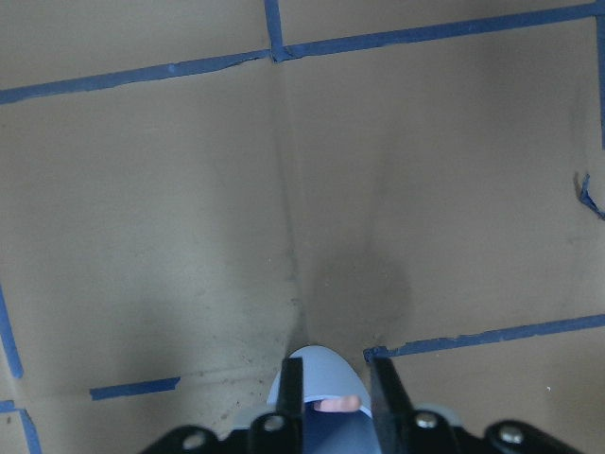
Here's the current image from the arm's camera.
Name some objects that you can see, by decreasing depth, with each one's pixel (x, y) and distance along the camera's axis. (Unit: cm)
blue tape: [31, 435], 35.7 cm
blue tape: [8, 406], 35.3 cm
blue tape: [169, 384], 35.2 cm
blue tape: [417, 347], 35.1 cm
blue tape: [7, 336], 34.6 cm
blue tape: [585, 199], 33.8 cm
blue tape: [215, 63], 32.2 cm
blue tape: [279, 54], 32.2 cm
blue tape: [364, 42], 32.2 cm
pink object: [350, 403], 24.3 cm

